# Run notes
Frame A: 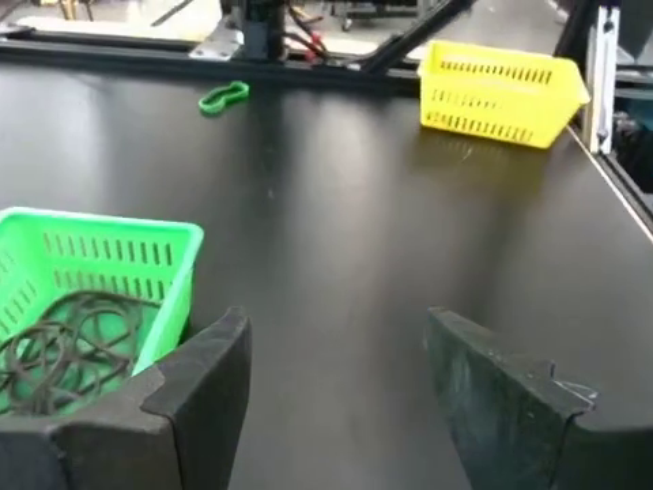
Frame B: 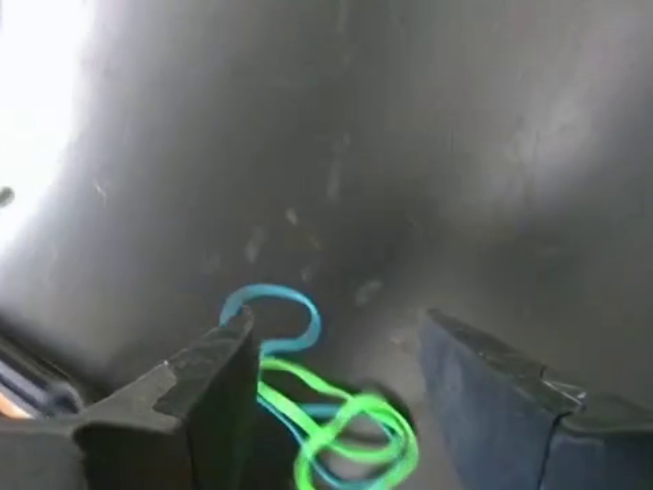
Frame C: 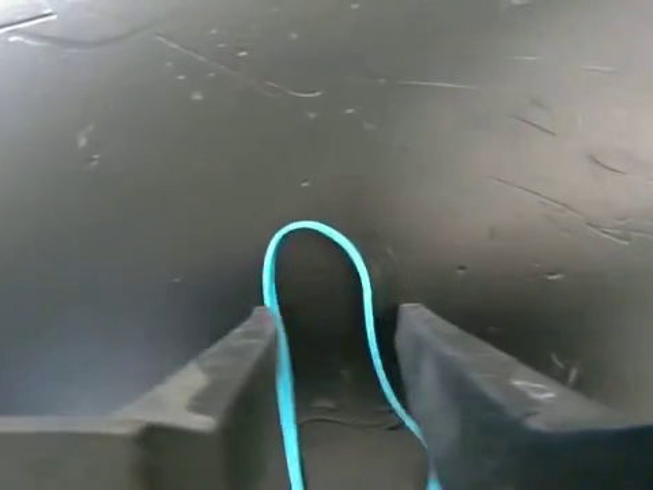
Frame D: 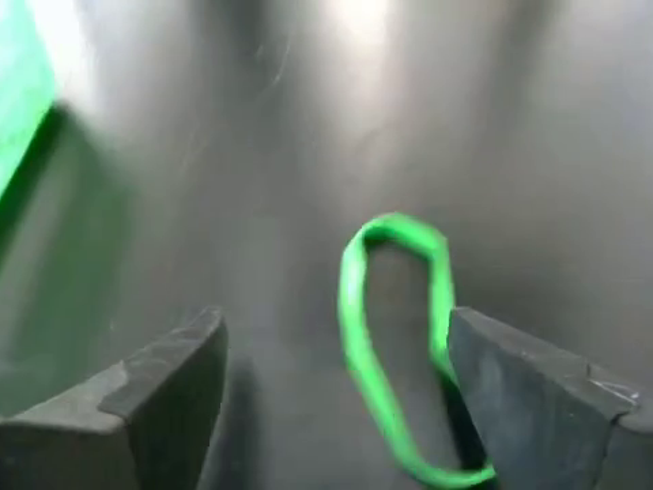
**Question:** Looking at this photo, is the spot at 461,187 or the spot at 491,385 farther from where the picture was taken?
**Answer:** The spot at 461,187.

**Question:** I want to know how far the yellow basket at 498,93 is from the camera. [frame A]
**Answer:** Approximately 42 cm.

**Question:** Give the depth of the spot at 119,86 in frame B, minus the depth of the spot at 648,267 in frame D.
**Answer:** 9 cm.

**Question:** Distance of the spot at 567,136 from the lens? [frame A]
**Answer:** Approximately 46 cm.

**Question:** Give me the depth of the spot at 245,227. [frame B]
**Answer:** Approximately 21 cm.

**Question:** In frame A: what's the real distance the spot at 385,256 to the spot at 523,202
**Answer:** Approximately 14 cm.

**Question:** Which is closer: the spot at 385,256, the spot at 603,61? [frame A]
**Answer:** The spot at 385,256.

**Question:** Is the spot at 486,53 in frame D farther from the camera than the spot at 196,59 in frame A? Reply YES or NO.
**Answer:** NO.

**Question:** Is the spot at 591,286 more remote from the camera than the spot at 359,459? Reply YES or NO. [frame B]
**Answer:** NO.

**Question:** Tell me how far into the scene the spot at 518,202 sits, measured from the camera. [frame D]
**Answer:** Approximately 14 cm.

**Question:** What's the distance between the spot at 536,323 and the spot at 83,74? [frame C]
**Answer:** Approximately 12 cm.

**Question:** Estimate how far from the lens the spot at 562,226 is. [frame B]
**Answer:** Approximately 18 cm.

